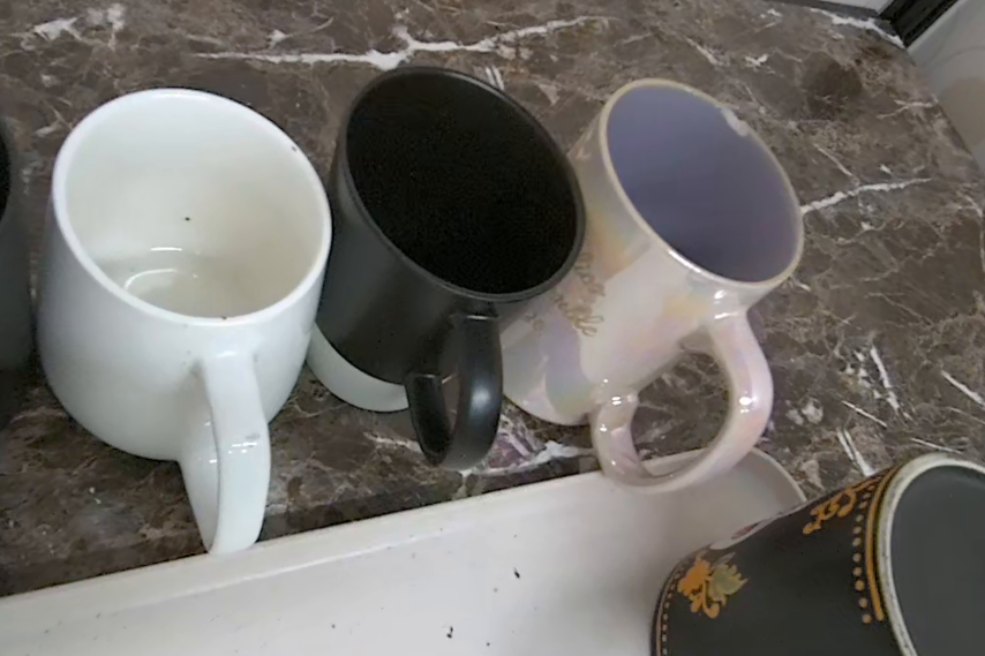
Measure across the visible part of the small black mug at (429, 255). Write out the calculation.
Actual size: about 12.2 cm
Edges: (361, 406), (503, 94)
Apparent size = sqrt((503 - 361)^2 + (406 - 94)^2) = 343 px
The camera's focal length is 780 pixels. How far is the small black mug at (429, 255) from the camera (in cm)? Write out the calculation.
Depth = focal length * actual size / apparent size = 780 * 12.2 / 343 = 27.7 cm
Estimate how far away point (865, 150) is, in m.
0.557
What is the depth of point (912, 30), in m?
0.701
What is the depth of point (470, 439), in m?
0.245
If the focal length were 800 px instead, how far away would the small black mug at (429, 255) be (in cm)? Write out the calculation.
Depth = focal length * actual size / apparent size = 800 * 12.2 / 343 = 28.5 cm
